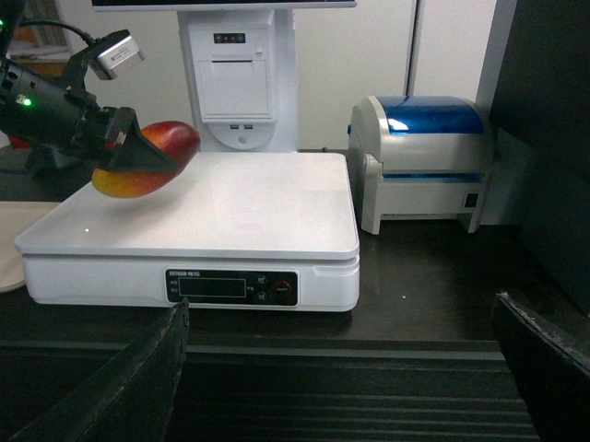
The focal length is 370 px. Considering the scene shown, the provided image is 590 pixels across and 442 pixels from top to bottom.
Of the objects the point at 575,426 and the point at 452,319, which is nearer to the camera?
the point at 575,426

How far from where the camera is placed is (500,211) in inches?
21.47

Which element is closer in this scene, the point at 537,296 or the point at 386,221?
the point at 537,296

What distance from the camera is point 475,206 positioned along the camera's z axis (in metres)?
0.52

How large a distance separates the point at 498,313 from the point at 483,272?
417mm

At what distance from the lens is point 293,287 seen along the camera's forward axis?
1.210 feet

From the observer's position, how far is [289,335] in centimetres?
38.1

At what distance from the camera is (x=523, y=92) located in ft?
1.37

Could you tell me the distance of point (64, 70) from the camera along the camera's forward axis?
1.086 ft

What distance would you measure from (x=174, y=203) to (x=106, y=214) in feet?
0.25

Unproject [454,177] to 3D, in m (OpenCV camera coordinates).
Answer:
(0.205, -0.073, 0.508)

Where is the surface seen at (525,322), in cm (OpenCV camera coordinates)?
(5.2, 2.2, 8.8)

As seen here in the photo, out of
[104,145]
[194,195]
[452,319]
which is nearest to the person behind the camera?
[104,145]

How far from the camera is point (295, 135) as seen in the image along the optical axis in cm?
66.4

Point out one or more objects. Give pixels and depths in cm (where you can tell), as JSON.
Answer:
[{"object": "blue-topped printer", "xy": [423, 162], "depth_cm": 48.9}, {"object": "white receipt stand", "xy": [240, 78], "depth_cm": 58.0}, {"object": "mango", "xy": [175, 139], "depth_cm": 39.6}, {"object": "checkout", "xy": [369, 404], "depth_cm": 41.9}, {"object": "scale", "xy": [230, 216]}]

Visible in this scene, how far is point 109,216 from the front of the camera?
16.51 inches

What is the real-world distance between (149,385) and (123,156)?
0.30 metres

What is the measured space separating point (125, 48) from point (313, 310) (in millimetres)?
307
